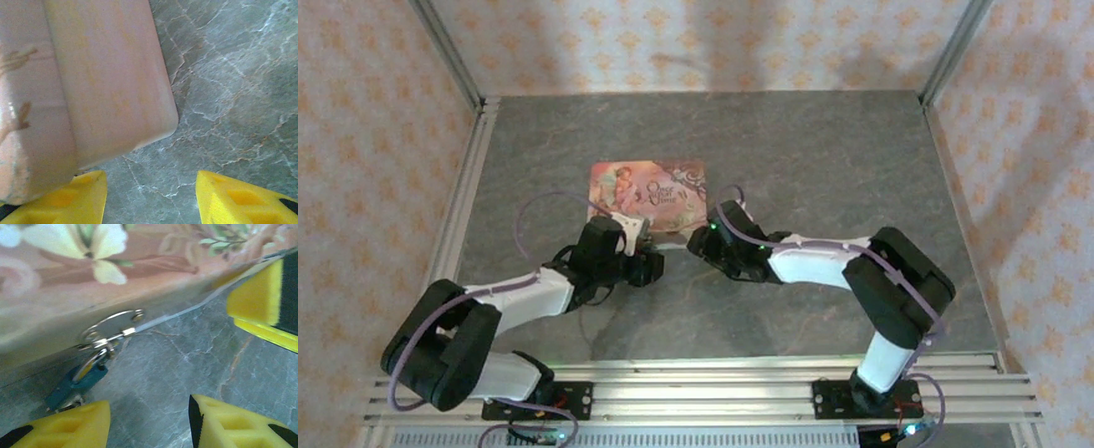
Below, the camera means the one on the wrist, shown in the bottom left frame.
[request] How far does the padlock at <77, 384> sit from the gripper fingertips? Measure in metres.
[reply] 0.038 metres
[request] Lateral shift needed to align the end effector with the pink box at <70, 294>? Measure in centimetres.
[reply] left by 2.0 centimetres
